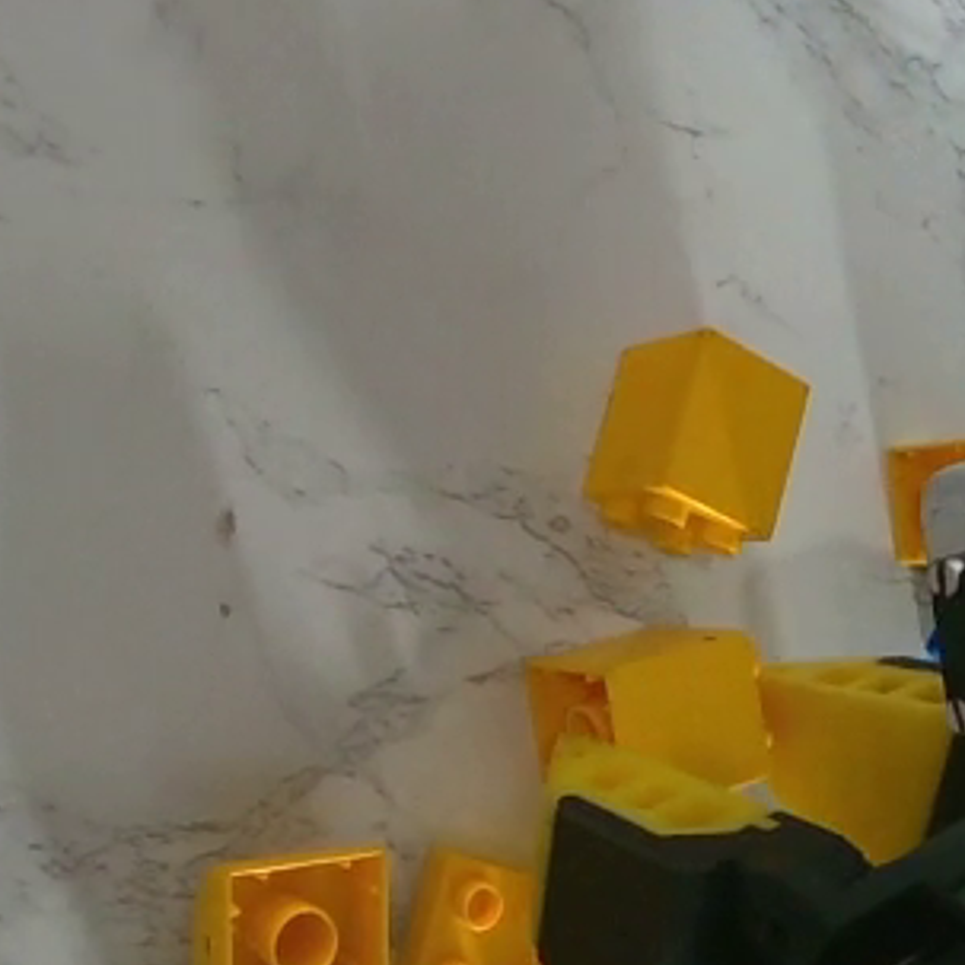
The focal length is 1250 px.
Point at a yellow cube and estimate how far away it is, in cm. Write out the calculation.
Location: (699, 431)
Edges: (667, 550), (727, 339)
Apparent size = √((727 − 667)² + (550 − 339)²) = 219 px
Physical size ≈ 5.0 cm
Distance from the camera = focal length × physical size ÷ apparent size = 1250 × 5.0 ÷ 219 = 28.5 cm
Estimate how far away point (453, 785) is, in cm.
26.5
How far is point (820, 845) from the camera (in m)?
0.195
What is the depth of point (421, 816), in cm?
26.1
